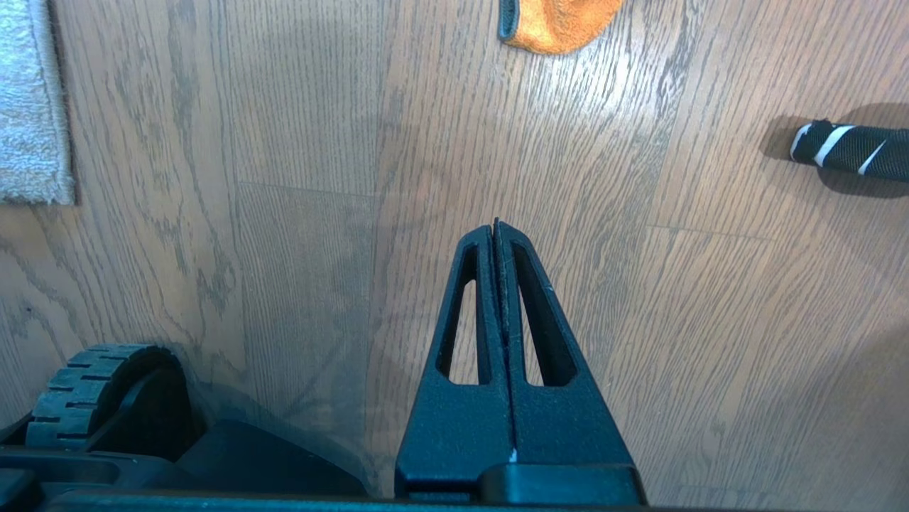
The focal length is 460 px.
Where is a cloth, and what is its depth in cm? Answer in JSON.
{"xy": [544, 25], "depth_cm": 35.2}
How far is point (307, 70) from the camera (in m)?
0.384
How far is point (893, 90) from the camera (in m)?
0.388
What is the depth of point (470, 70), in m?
0.382
